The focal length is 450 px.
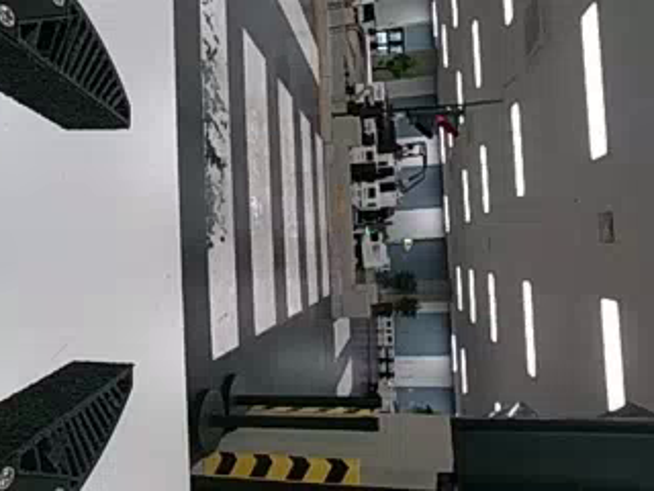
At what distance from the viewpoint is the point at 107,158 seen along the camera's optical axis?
43.5 cm

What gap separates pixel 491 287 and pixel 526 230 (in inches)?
105.00

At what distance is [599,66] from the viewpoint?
3748 mm

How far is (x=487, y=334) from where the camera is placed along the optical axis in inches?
356.98

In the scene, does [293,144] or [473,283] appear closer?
[293,144]

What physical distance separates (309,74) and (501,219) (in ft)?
12.801

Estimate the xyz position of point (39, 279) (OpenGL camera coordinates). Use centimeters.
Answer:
(-23.3, -2.7, -34.3)

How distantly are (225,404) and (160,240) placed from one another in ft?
7.357

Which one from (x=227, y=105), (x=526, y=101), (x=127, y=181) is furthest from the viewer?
(x=526, y=101)

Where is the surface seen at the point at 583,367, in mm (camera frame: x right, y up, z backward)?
(2430, -1159, -4391)

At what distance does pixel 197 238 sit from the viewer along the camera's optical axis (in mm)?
2309

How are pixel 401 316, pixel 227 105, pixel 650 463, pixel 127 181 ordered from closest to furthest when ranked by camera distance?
pixel 127 181 → pixel 650 463 → pixel 227 105 → pixel 401 316

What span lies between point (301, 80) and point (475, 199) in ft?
18.616

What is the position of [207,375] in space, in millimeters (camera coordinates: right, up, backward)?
(-644, -697, -2341)

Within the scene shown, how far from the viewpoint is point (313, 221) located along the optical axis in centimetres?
548.4

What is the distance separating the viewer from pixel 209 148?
2.507m

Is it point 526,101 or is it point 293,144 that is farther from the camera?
point 526,101

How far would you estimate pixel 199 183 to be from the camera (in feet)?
7.749

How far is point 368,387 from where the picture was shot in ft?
40.071

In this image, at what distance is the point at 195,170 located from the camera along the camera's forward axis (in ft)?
7.586

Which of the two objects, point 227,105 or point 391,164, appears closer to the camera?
point 227,105

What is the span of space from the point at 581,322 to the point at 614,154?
166.6 cm

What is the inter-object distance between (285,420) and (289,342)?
1.892m
